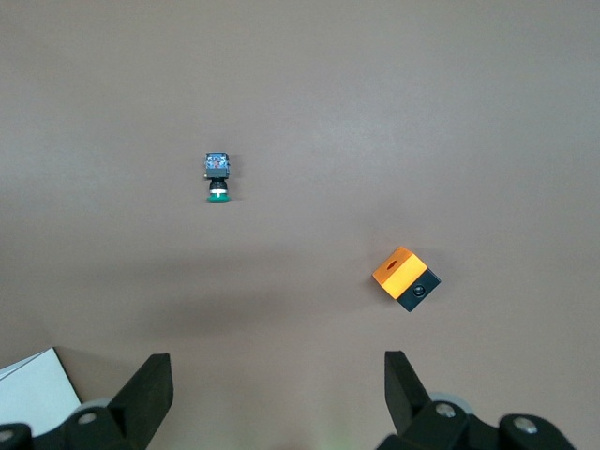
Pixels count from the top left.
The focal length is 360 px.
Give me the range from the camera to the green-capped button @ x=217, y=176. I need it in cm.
59.4
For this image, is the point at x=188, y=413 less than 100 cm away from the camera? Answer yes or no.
Yes
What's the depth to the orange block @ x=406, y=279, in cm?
56.6
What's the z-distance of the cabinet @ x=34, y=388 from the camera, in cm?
58.0
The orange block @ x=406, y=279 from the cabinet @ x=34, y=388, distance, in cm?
62.1
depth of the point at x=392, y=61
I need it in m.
0.599
